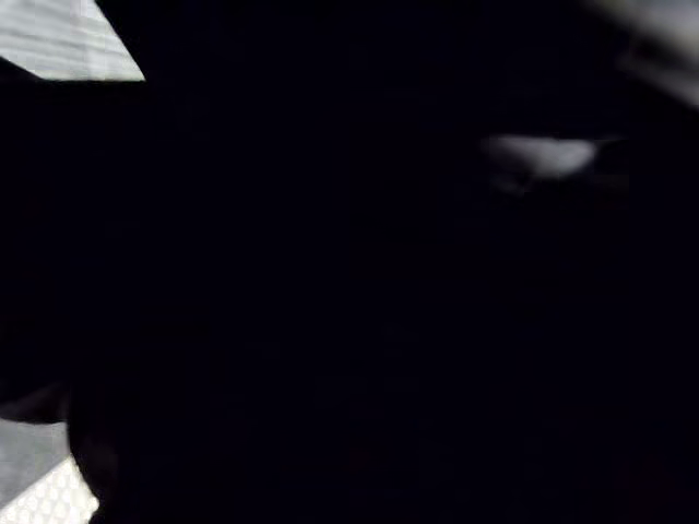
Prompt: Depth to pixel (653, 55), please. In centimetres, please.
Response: approx. 4.1 cm

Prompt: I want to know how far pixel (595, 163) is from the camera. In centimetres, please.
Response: approx. 5.5 cm

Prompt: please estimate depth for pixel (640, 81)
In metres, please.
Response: approx. 0.044 m

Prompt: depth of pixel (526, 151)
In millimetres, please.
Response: approx. 55 mm

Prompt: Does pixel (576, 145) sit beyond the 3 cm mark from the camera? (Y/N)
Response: Y

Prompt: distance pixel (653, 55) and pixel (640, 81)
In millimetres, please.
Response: approx. 4 mm

